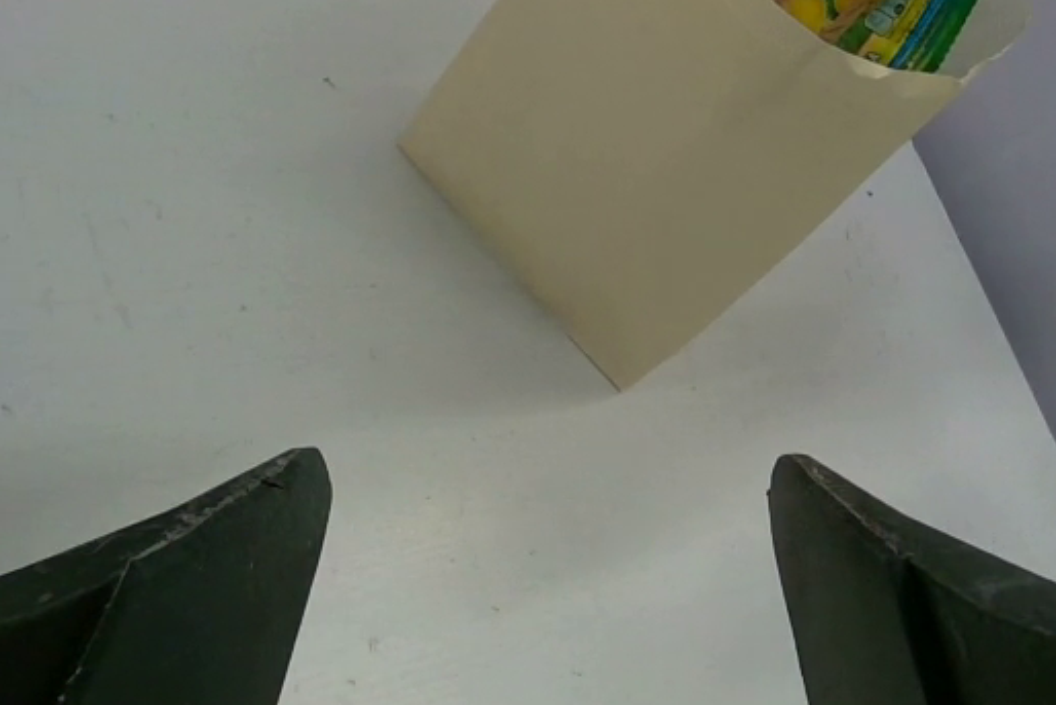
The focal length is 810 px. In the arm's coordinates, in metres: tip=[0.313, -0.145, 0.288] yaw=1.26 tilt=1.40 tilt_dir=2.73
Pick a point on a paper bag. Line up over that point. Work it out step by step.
Paper bag: at (642, 134)
Where the gripper would land: (265, 663)
Error right in the image ≈ 0.094 m
Error up in the image ≈ 0.214 m
Image right, in the arm's axes = (cos(yaw), sin(yaw)) = (cos(1.26), sin(1.26)) = (0.306, 0.952)
Image up, in the arm's axes = (-sin(yaw), cos(yaw)) = (-0.952, 0.306)
Move = error right × image right + error up × image up = 0.094 × (0.306, 0.952) + 0.214 × (-0.952, 0.306) = (-0.175, 0.155) m
Target = tip + move = (0.313, -0.145) + (-0.175, 0.155) = (0.138, 0.010) m
Distance to move = √((-0.175)² + 0.155²) = 0.234 m
Already lined up (within 0.02 m)? 0.234 ≥ 0.02, so no
